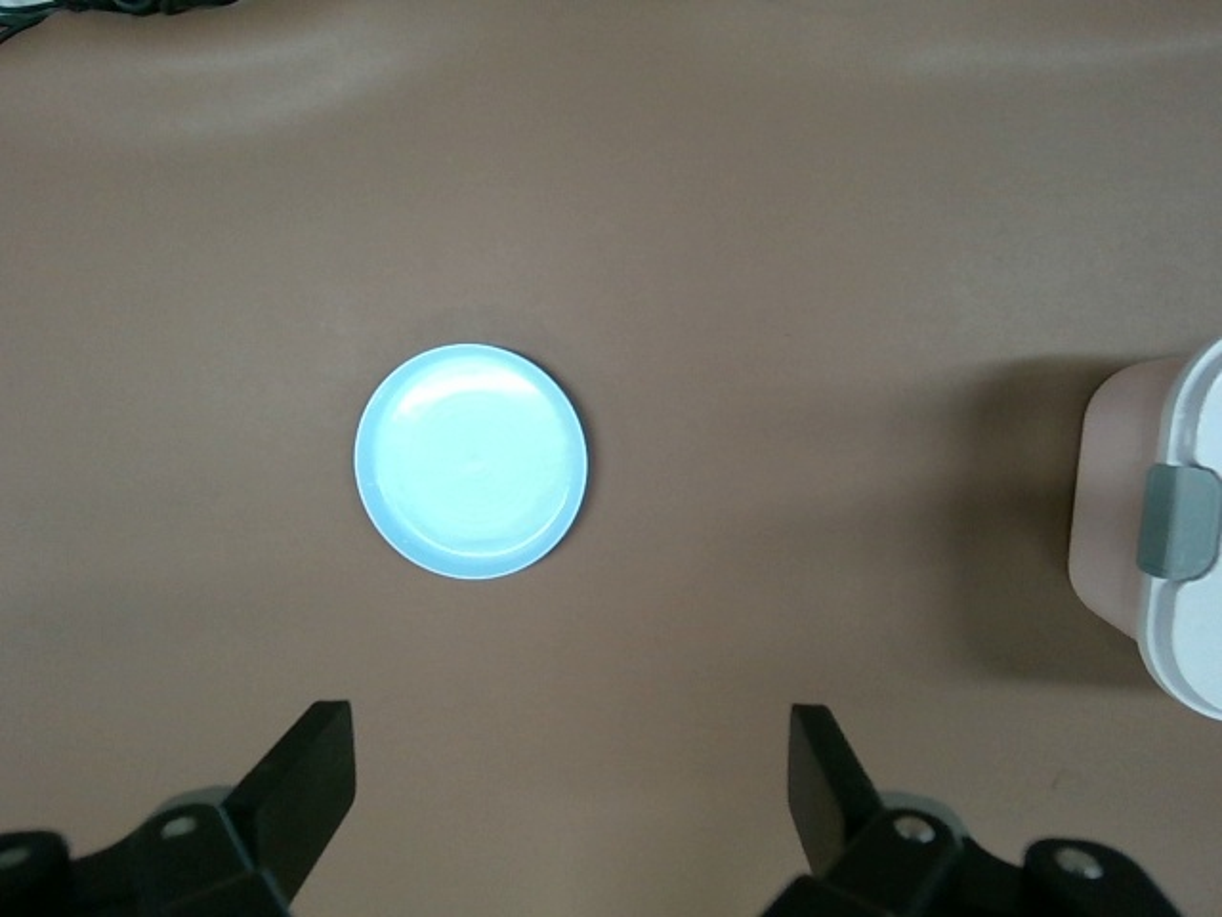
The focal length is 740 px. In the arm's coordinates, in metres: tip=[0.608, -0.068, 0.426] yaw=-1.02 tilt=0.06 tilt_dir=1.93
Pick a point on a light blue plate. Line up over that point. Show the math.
Light blue plate: pixel (472, 463)
Spot straight below the gripper: (639, 503)
Error right in the picture ≈ -0.133 m
Error up in the picture ≈ 0.034 m
Picture right, in the arm's axes = (cos(yaw), sin(yaw)) = (cos(-1.02), sin(-1.02)) = (0.523, -0.852)
Picture up, in the arm's axes = (-sin(yaw), cos(yaw)) = (0.852, 0.523)
Move = error right × picture right + error up × picture up = -0.133 × (0.523, -0.852) + 0.034 × (0.852, 0.523) = (-0.041, 0.131) m
Target = tip + move = (0.608, -0.068) + (-0.041, 0.131) = (0.567, 0.063) m
Distance to move = √((-0.041)² + 0.131²) = 0.137 m
Already lined up (within 0.02 m)? 0.137 ≥ 0.02, so no
